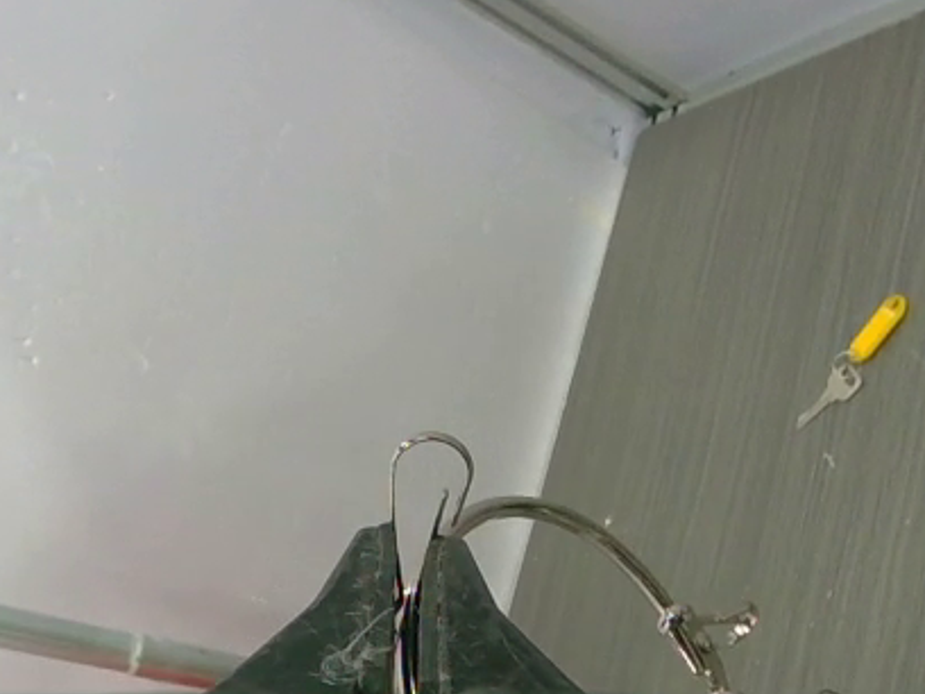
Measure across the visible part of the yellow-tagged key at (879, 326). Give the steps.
Actual size ≈ 4.8 cm
Edge pixels: (852, 360), (904, 297)
Size in pixels = √((904 - 852)² + (360 - 297)²) = 82 px
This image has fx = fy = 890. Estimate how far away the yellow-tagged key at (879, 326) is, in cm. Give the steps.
Distance from the camera = focal length · actual size / size in pixels = 890 · 4.8 / 82 = 52.1 cm
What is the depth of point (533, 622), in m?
0.784
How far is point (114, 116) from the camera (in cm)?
68.6
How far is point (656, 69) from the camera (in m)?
0.856
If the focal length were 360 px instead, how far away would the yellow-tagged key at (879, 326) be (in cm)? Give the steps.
Distance from the camera = focal length · actual size / size in pixels = 360 · 4.8 / 82 = 21.1 cm
